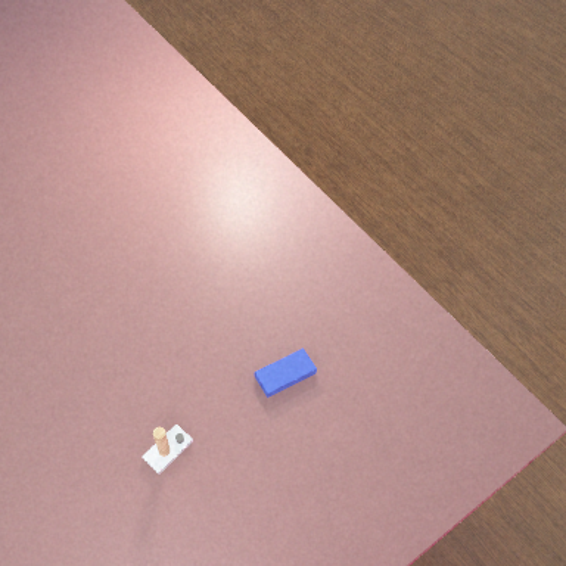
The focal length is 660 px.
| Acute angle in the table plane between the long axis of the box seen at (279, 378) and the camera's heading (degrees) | 56 |
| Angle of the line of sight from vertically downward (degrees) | 35 |
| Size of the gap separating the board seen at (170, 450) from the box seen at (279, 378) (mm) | 133 |
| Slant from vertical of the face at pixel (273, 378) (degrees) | 90 |
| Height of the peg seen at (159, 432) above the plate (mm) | 70 |
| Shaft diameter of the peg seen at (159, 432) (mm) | 17 |
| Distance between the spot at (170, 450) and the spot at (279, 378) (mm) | 199 |
